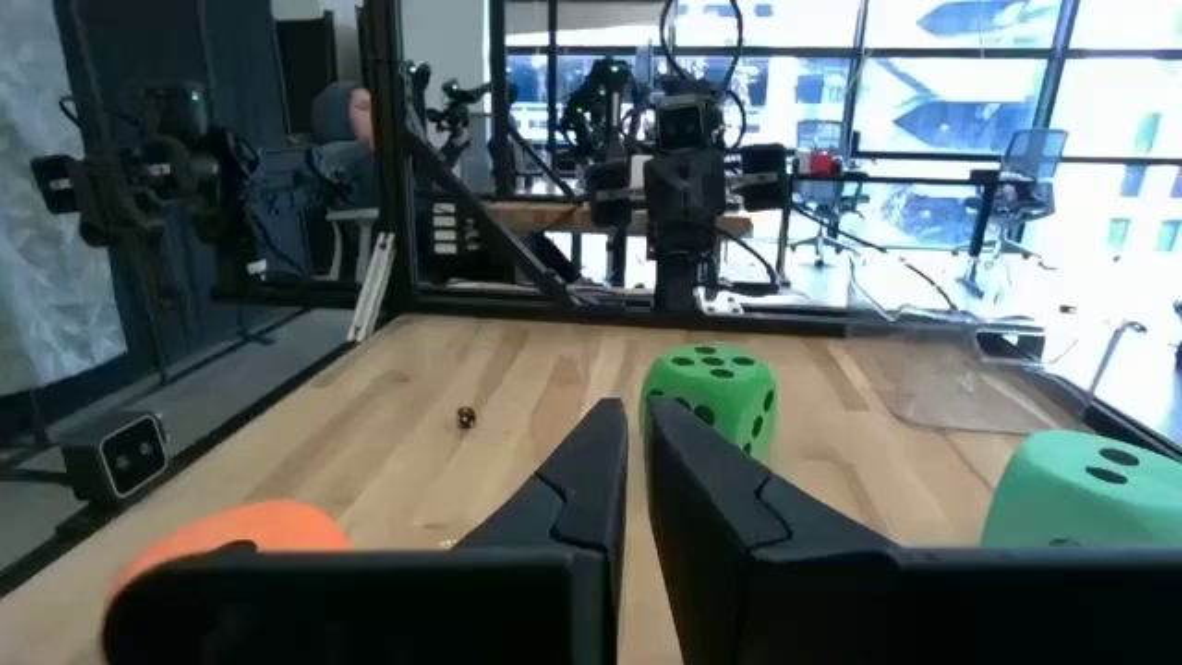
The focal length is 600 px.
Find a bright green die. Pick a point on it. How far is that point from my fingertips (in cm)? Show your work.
Where the fingertips would meet: pixel (645, 431), depth ≈ 10.9 cm
Bright green die: pixel (708, 375), depth ≈ 42.0 cm
Forward = object depth - fingertip depth = 42.0 - 10.9 = 31.1 cm
Right of the fingertips ≈ 7.4 cm
Down from the fingertips ≈ 1.5 cm
Total distance = sqrt(forward^2 + right^2 + down^2) = sqrt(31.1^2 + 7.4^2 + 1.5^2) = 32.0 cm
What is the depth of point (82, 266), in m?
2.270
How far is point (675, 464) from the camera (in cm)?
8.2
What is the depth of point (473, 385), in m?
0.590
